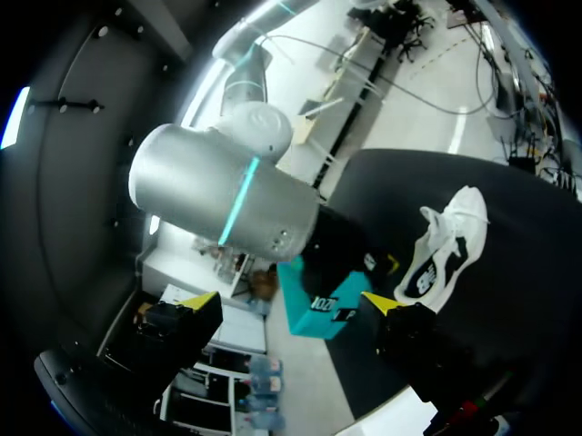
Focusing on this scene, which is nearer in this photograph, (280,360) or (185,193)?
(185,193)

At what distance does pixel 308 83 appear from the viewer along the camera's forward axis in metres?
2.59

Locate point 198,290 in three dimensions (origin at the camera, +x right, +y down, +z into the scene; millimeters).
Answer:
(-1642, 1195, 2981)

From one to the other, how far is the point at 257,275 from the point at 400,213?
3324 mm

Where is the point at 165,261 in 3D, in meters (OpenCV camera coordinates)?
(-2.427, 0.736, 3.070)

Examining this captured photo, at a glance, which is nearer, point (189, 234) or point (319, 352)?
point (319, 352)

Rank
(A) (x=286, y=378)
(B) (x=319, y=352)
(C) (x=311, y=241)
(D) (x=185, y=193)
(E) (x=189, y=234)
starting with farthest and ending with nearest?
1. (E) (x=189, y=234)
2. (A) (x=286, y=378)
3. (B) (x=319, y=352)
4. (C) (x=311, y=241)
5. (D) (x=185, y=193)

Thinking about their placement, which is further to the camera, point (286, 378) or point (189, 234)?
point (189, 234)

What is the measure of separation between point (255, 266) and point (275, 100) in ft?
9.95

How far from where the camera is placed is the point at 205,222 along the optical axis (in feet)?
0.53

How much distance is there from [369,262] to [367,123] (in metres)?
2.90

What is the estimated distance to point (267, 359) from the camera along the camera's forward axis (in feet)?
6.64

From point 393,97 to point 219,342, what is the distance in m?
4.37

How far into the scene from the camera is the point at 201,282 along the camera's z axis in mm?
3149

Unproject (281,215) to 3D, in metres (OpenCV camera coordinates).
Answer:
(-0.009, -0.006, 0.168)

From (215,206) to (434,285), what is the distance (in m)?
0.36

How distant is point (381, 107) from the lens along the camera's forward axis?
2206 millimetres

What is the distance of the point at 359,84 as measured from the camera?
2.38 metres

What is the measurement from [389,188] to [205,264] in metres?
3.77

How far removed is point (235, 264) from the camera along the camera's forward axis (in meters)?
3.38

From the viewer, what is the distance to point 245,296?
339.1 centimetres

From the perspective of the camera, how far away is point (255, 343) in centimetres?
259.9

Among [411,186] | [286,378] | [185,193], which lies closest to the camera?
[185,193]
